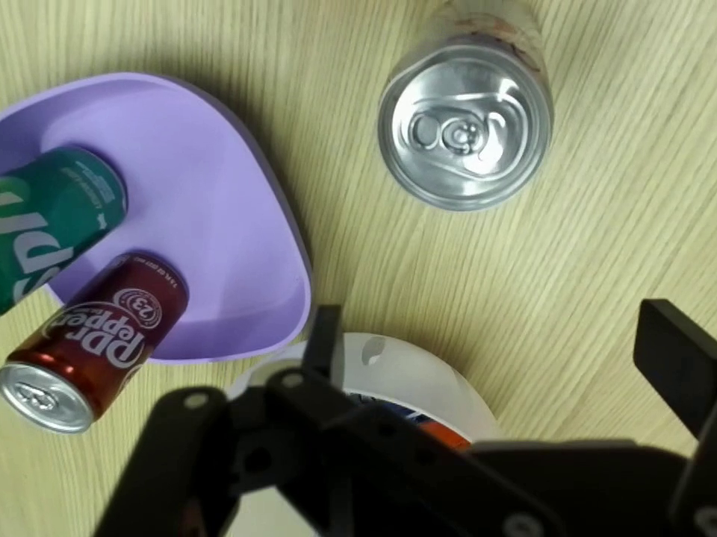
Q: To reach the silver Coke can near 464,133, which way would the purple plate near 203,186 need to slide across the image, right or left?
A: Right.
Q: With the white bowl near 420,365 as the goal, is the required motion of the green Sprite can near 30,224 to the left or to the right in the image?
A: Right.
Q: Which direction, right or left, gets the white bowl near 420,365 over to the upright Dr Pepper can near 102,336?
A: Left.
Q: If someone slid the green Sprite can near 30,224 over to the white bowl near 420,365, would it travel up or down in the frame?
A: Down.
